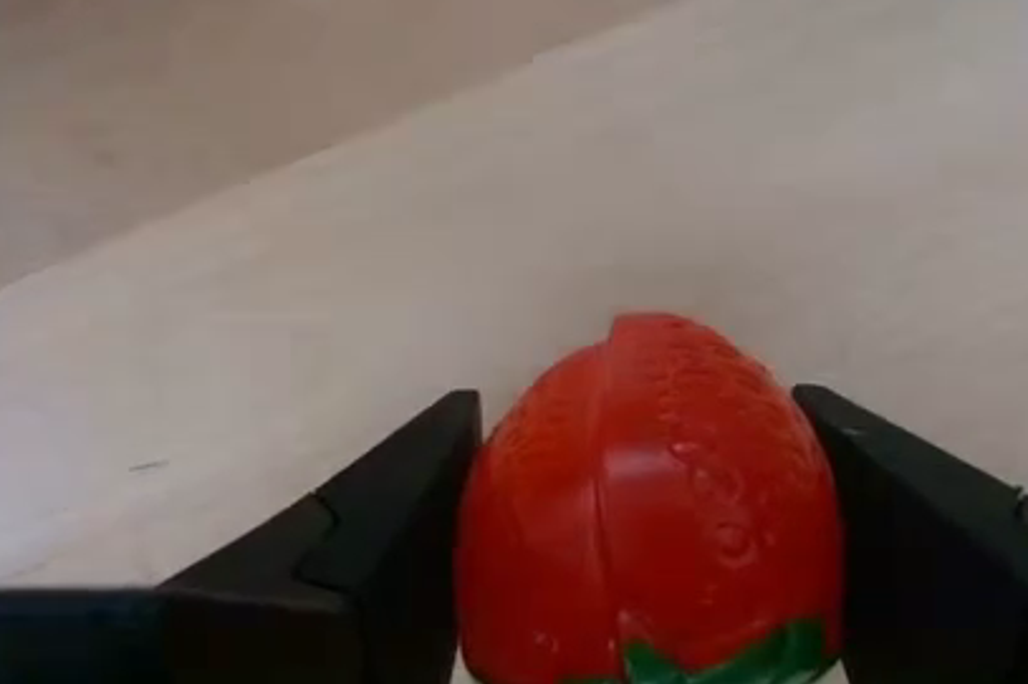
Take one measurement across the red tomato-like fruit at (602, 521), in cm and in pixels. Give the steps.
Physical size ≈ 3.7 cm
Edges: (460, 524), (836, 517)
Size in the image = √((836 − 460)² + (524 − 517)²) = 376 px
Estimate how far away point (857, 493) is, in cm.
7.9
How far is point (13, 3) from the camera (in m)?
0.145
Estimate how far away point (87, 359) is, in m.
0.141
